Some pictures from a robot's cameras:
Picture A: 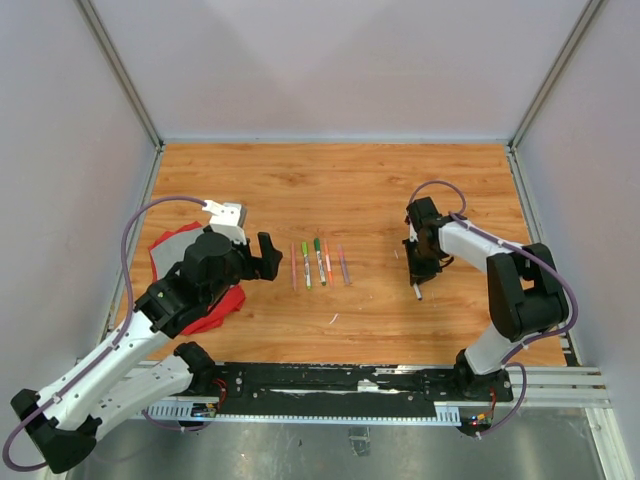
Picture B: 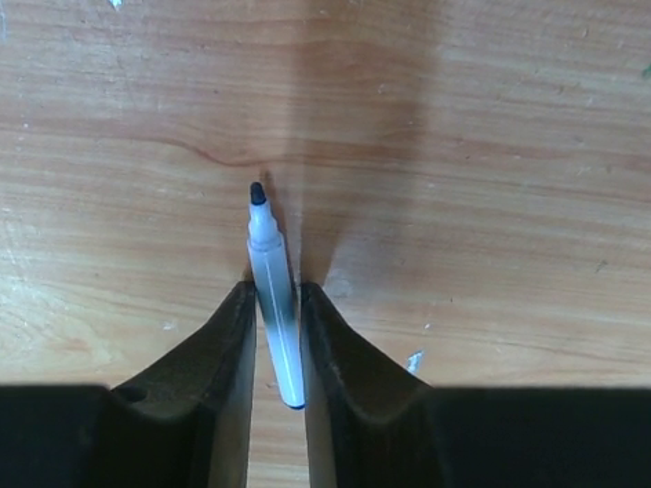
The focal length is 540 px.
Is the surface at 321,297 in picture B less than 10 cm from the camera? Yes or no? No
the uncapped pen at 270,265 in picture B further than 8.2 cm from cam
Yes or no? Yes
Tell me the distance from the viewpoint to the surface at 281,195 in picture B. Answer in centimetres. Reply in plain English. From where the picture was taken, the surface at 281,195 in picture B is about 12.8 cm away.
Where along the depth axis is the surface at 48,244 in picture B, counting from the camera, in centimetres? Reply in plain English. The surface at 48,244 in picture B is at a depth of 13.9 cm.
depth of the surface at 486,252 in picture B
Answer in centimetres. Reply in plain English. The range from the camera to the surface at 486,252 in picture B is 14.1 cm.
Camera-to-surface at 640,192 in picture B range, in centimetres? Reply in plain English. Measured from the camera, the surface at 640,192 in picture B is 12.8 cm away.
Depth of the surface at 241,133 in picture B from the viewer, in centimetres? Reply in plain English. The distance from the camera to the surface at 241,133 in picture B is 11.6 cm.
